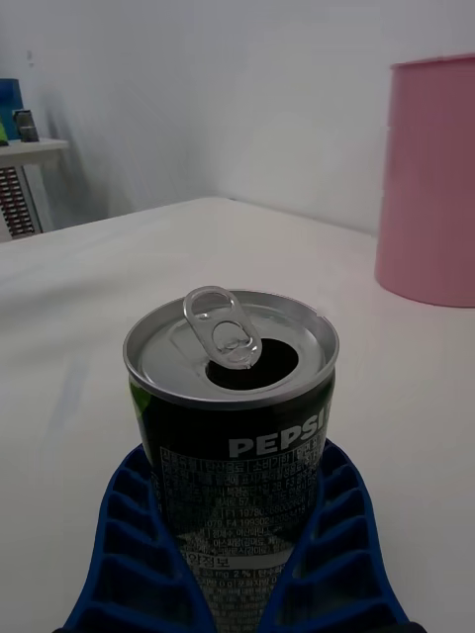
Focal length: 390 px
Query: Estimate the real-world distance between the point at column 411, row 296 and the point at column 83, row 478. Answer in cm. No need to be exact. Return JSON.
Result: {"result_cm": 36}
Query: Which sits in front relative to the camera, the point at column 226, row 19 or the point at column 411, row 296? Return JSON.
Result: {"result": "point at column 411, row 296"}
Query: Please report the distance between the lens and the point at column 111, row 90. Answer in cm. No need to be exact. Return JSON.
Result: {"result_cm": 119}
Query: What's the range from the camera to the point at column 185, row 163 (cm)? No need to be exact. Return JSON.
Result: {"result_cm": 100}
